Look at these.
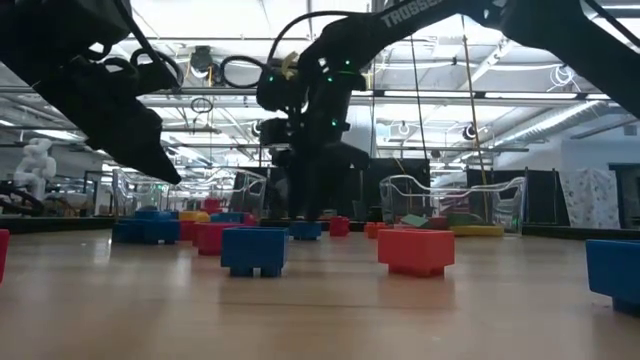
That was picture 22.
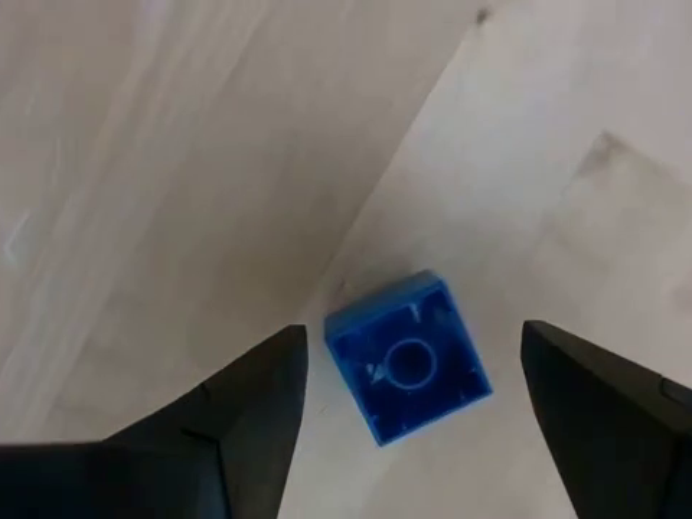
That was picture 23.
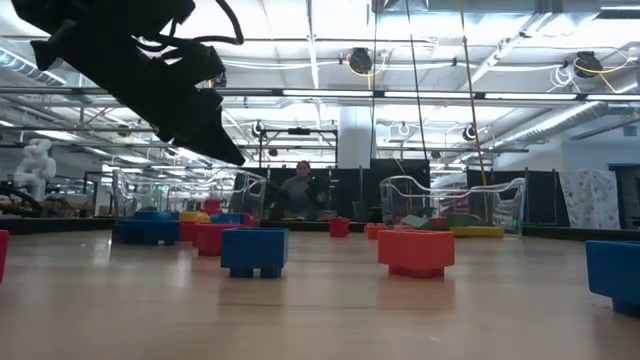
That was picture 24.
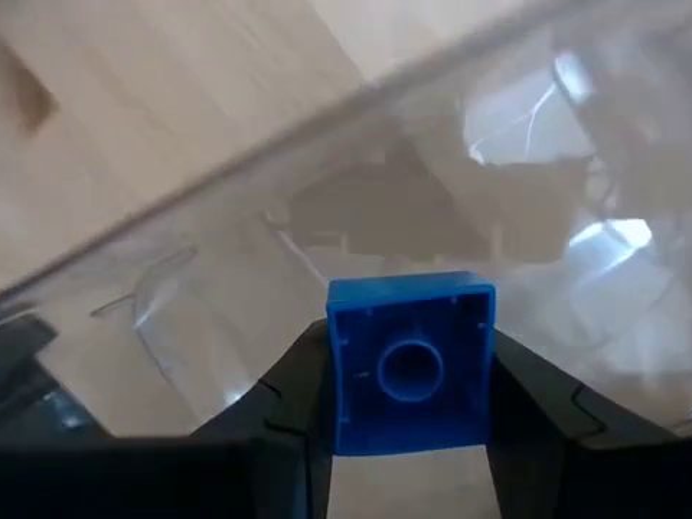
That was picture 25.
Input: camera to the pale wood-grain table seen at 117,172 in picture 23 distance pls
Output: 12.4 cm.
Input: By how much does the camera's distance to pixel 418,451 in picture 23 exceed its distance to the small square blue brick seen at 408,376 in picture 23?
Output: 2.6 cm.
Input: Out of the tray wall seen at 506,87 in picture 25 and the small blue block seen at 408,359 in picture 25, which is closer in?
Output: The small blue block.
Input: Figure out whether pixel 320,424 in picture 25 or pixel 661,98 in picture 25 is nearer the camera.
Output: Pixel 320,424 in picture 25.
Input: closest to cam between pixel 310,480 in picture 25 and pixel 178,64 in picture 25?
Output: Pixel 310,480 in picture 25.
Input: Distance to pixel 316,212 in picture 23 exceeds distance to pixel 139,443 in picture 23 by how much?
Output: 7.1 cm.
